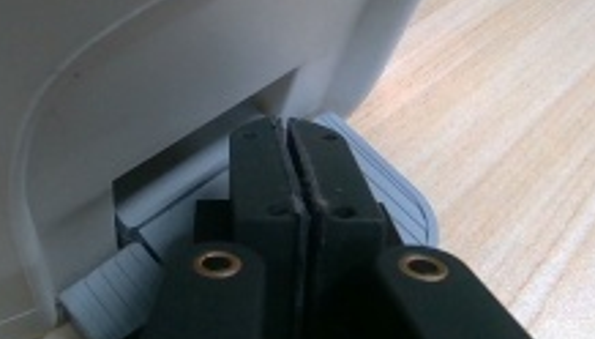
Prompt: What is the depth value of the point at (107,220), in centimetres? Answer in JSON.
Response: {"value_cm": 9.1}

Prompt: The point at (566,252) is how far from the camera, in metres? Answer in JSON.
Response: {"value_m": 0.139}

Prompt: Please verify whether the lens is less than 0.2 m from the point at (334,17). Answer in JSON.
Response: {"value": true}

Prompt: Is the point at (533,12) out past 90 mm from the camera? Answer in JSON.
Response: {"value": true}

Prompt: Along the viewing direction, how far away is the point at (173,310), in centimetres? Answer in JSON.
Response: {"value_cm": 6.2}

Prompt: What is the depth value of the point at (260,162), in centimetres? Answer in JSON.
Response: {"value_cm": 8.9}

